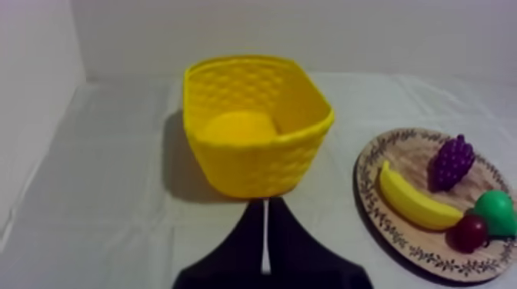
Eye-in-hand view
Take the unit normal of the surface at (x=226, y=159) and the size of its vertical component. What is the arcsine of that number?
7°

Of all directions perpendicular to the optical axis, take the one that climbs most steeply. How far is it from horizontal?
49°

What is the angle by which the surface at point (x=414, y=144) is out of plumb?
80°

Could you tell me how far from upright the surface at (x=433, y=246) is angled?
79°

